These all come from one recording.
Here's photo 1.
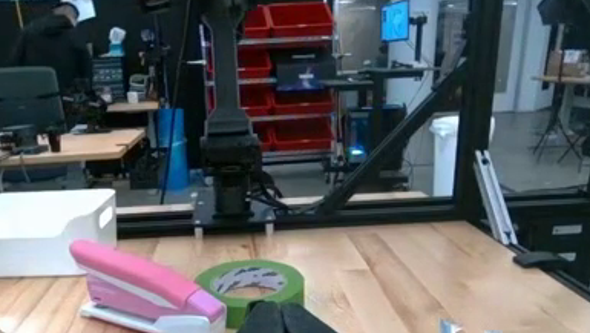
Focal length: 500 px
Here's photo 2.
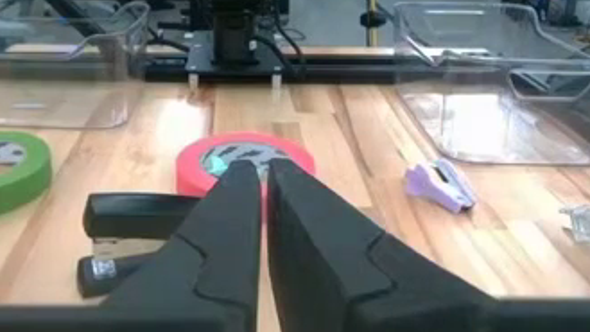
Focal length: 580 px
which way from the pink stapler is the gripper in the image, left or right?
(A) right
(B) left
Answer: B
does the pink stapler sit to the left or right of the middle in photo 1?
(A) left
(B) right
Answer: A
